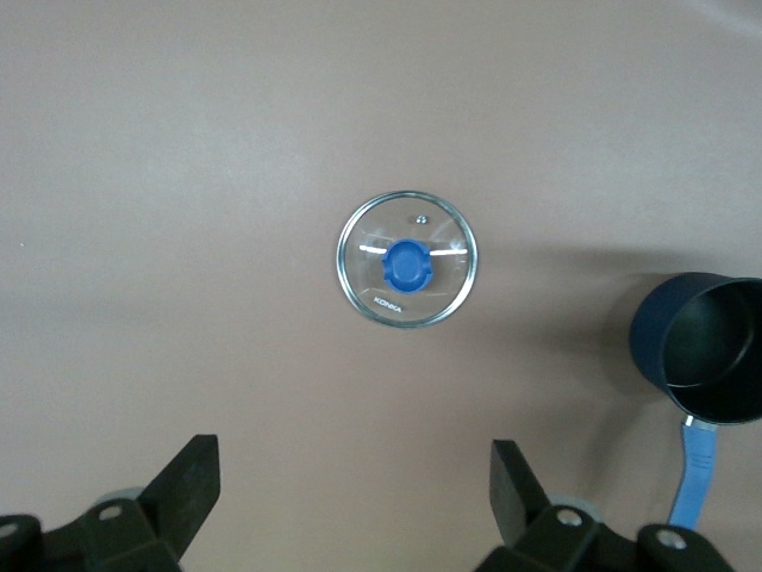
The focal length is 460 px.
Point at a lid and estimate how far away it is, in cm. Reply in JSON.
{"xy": [410, 259], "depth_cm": 52.3}
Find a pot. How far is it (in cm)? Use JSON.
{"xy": [705, 348], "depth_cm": 58.4}
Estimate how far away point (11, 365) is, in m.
0.62
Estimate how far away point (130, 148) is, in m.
0.56
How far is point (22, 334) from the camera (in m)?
0.61
